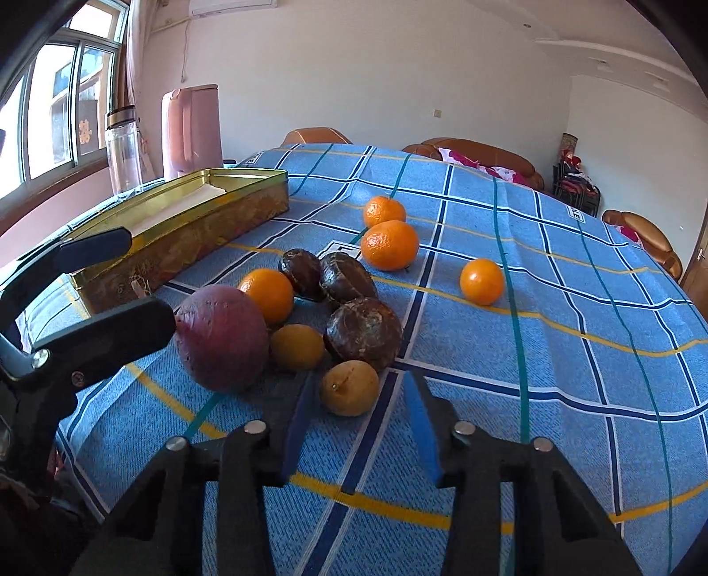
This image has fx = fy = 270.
### The cloth at [561, 324]: which way does the purple round fruit at [222, 332] have to move to get there, right or left?
A. right
B. left
A

### What horizontal direction, left or right, takes the small brown-yellow fruit at [350, 387] to the purple round fruit at [222, 332] in this picture?
A. right
B. left
B

### Would a 60 mm gap between the fingers be wide enough for the small brown-yellow fruit at [350, 387]?
A. Yes
B. No
A

### Would a robot that picked up the cloth at [561, 324] and carried it to the small brown-yellow fruit at [350, 387] need to move it farther from the camera or closer to the camera?
A. farther
B. closer
B

### Toward the purple round fruit at [222, 332]: does the cloth at [561, 324] go closer to the camera or farther from the camera?
A. farther
B. closer
B

